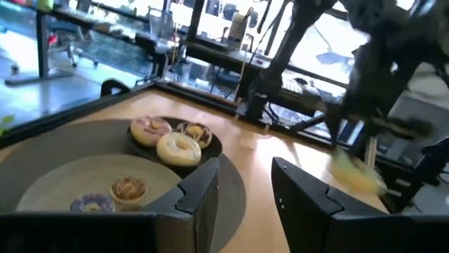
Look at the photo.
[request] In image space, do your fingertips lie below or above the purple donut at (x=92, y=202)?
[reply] above
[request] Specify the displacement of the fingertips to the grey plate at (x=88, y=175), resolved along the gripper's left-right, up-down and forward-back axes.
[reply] left 21.3 cm, then down 12.1 cm, then forward 18.9 cm
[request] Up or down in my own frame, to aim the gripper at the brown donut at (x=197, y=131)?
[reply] down
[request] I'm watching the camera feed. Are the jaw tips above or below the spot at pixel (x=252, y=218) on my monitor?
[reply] above
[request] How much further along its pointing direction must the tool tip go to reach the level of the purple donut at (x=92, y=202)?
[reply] approx. 13.4 cm
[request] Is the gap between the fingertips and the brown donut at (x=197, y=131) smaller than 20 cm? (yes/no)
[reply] no
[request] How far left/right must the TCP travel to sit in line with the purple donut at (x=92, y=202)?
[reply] left 17.6 cm
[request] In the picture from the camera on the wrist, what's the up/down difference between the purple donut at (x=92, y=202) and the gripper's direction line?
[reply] down 12.6 cm
